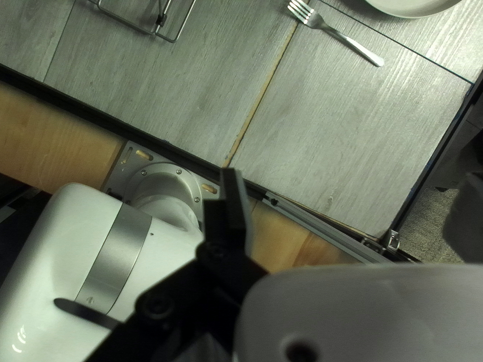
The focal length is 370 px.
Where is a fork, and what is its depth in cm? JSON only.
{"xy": [304, 15], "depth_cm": 56.2}
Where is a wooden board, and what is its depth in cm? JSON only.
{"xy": [352, 119], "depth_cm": 60.1}
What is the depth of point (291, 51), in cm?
57.3
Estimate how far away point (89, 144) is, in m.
0.590
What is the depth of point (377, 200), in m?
0.635
